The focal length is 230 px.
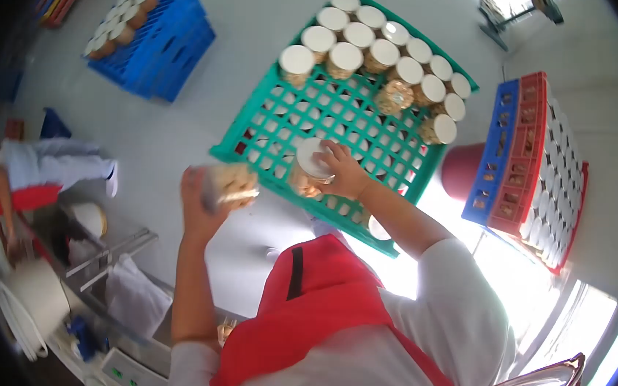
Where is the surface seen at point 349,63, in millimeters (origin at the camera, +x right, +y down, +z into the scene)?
(118, -393, 592)

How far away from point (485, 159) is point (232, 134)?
2.970 ft

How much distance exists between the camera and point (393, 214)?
0.408 meters

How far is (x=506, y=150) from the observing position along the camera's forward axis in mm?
556

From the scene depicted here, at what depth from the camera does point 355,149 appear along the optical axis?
0.748m

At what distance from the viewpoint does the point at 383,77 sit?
694 millimetres

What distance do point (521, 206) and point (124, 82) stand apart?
1.524 meters

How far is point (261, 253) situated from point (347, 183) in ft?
2.918

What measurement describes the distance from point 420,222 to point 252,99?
1.912ft

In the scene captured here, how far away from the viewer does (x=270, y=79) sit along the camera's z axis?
25.62 inches

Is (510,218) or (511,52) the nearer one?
(510,218)

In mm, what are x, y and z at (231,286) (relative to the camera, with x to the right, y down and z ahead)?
(-494, 588, 1277)

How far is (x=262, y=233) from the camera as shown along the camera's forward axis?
3.789ft

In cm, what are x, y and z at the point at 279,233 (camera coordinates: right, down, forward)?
(-15.3, 20.8, 112.9)

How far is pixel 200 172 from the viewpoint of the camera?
0.360 meters

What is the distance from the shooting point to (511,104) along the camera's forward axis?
1.857ft

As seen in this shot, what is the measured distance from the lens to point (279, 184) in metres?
0.716

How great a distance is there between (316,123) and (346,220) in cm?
34.0

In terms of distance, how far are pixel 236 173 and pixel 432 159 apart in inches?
26.21
